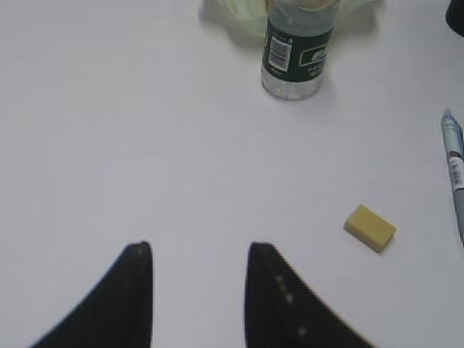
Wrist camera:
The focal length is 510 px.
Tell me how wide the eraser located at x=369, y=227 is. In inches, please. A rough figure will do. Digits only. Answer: 1
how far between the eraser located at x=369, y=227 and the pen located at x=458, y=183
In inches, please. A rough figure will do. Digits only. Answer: 4
